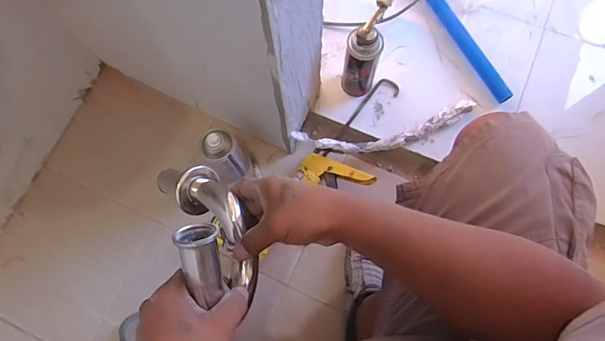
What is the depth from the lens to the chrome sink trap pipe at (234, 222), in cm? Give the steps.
Opposite edges: (204, 165), (247, 313)
True size parallel to the image plane ≈ 16.5 cm
Size in the image = √((247 - 204)² + (313 - 165)²) = 154 px
Focal length ≈ 410 px
Depth = focal length · true size / size in the image = 410 · 16.5 / 154 = 43.9 cm
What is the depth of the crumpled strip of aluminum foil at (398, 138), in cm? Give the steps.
Opposite edges: (292, 138), (476, 105)
True size parallel to the image plane ≈ 37.2 cm
Size in the image = √((476 - 292)² + (138 - 105)²) = 187 px
Depth = focal length · true size / size in the image = 410 · 37.2 / 187 = 81.6 cm
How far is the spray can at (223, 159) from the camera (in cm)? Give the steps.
Opposite edges: (206, 132), (243, 177)
True size parallel to the image plane ≈ 11.2 cm
Size in the image = √((243 - 206)² + (177 - 132)²) = 58 px
Depth = focal length · true size / size in the image = 410 · 11.2 / 58 = 79.2 cm
